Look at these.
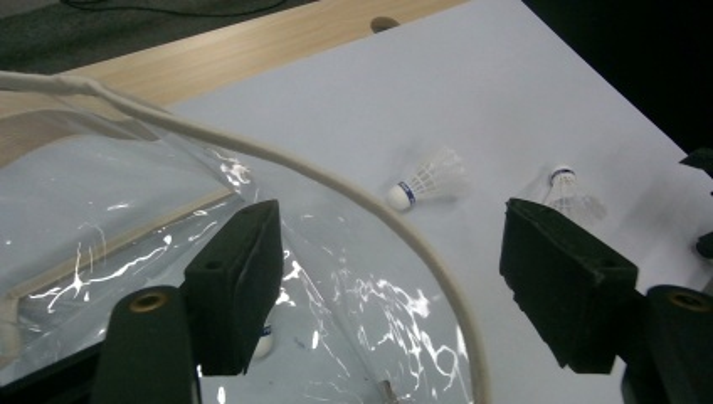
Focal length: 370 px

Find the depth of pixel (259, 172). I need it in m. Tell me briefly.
0.365 m, roughly.

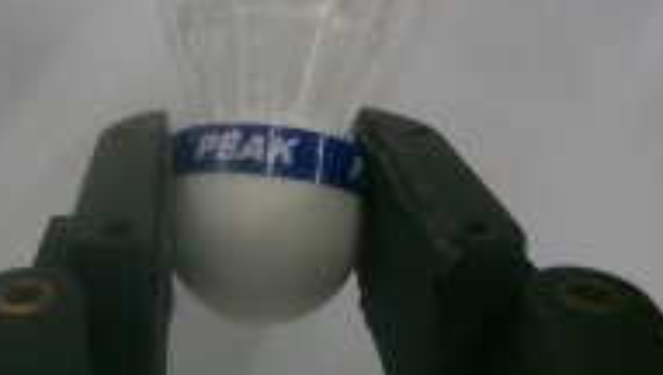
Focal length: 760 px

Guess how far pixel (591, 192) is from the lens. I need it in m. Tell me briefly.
0.241 m.

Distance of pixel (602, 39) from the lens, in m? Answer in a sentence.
It's 0.267 m away.

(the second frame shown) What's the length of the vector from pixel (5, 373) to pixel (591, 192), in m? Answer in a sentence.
I get 0.208 m.

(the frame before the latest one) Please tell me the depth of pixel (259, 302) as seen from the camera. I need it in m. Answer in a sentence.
Pixel (259, 302) sits about 0.080 m away.

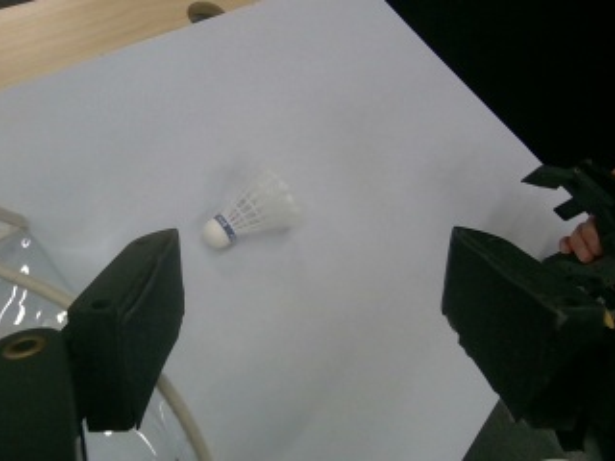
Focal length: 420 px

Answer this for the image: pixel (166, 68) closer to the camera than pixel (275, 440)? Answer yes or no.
No.

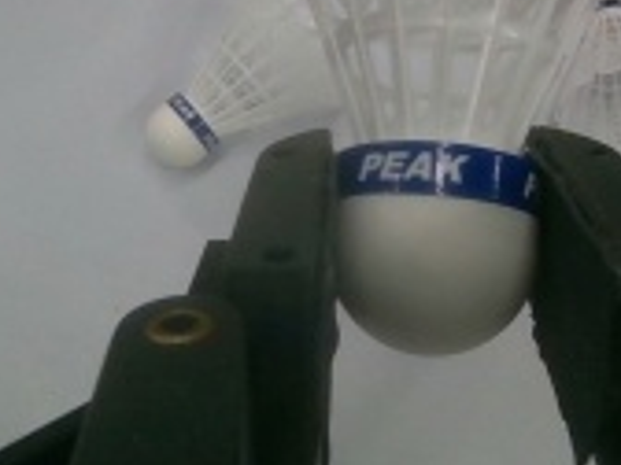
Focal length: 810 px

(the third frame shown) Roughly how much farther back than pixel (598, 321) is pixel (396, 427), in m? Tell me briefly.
Roughly 0.295 m.

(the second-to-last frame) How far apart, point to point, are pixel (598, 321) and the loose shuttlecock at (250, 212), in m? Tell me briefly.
Best guess: 0.292 m.

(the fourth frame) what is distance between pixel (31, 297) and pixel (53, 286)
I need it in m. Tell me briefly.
Roughly 0.008 m.

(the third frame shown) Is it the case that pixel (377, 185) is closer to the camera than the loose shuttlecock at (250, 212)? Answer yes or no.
No.

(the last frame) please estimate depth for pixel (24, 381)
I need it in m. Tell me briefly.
Around 0.291 m.

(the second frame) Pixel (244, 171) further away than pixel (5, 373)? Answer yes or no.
Yes.

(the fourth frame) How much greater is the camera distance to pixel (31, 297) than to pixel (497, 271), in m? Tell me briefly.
By about 0.210 m.

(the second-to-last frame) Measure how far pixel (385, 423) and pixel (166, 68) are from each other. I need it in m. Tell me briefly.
Just about 0.390 m.

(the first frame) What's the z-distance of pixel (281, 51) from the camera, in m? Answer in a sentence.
It's 0.463 m away.

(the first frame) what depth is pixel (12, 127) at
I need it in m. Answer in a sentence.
It's about 0.202 m away.

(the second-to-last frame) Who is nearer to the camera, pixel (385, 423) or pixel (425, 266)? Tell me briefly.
Looks like pixel (385, 423).

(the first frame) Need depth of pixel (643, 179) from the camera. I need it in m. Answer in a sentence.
I'd say 0.485 m.

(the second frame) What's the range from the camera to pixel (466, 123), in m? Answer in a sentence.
I'd say 0.229 m.

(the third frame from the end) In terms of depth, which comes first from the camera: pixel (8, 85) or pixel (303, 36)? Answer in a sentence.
Pixel (303, 36) is closer.

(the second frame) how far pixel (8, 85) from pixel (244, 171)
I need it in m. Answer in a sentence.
It comes to 0.114 m.

